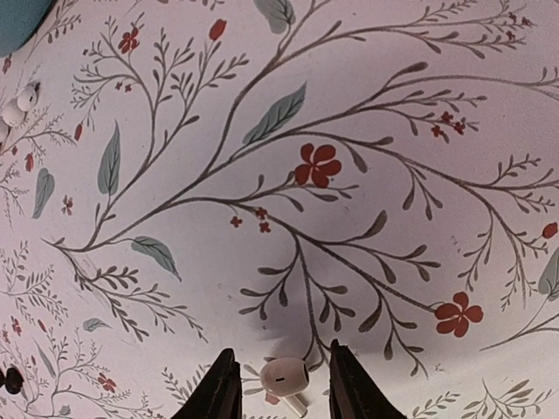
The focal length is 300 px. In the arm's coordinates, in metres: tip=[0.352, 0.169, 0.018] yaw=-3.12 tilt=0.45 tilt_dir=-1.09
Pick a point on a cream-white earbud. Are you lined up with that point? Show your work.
Cream-white earbud: at (284, 377)
Going straight down, the gripper lands at: (290, 344)
Offset right in the image: about 0.000 m
Offset up in the image: about -0.010 m
Image right, in the arm's axes = (cos(yaw), sin(yaw)) = (cos(-3.12), sin(-3.12)) = (-1.000, -0.022)
Image up, in the arm's axes = (-sin(yaw), cos(yaw)) = (0.022, -1.000)
Move = offset right * image right + offset up * image up = 0.000 * (-1.000, -0.022) + (-0.010) * (0.022, -1.000) = (0.000, 0.010) m
Target = tip + move = (0.352, 0.169) + (0.000, 0.010) = (0.352, 0.179) m
Length of the move = sqrt(0.000^2 + 0.010^2) = 0.010 m
Lined up (within 0.02 m)? 0.010 < 0.02, so yes
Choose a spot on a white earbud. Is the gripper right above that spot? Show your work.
White earbud: at (30, 96)
Going straight down, the gripper lands at: (290, 344)
Offset right in the image: about -0.149 m
Offset up in the image: about 0.121 m
Image right, in the arm's axes = (cos(yaw), sin(yaw)) = (cos(-3.12), sin(-3.12)) = (-1.000, -0.022)
Image up, in the arm's axes = (-sin(yaw), cos(yaw)) = (0.022, -1.000)
Move = offset right * image right + offset up * image up = -0.149 * (-1.000, -0.022) + 0.121 * (0.022, -1.000) = (0.152, -0.118) m
Target = tip + move = (0.352, 0.169) + (0.152, -0.118) = (0.504, 0.051) m
Length of the move = sqrt(0.152^2 + (-0.118)^2) = 0.192 m
Lined up (within 0.02 m)? 0.192 >= 0.02, so no
